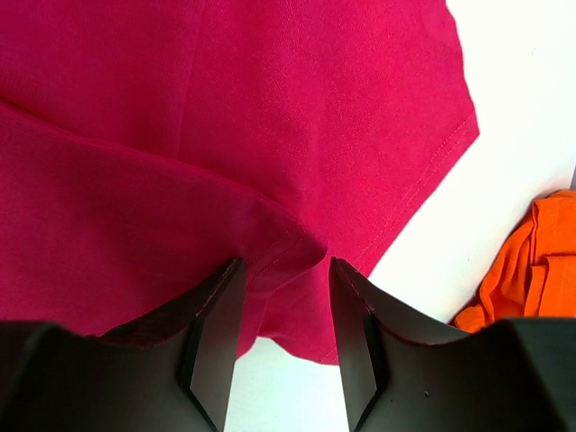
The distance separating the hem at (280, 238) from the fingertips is 1.3 centimeters.
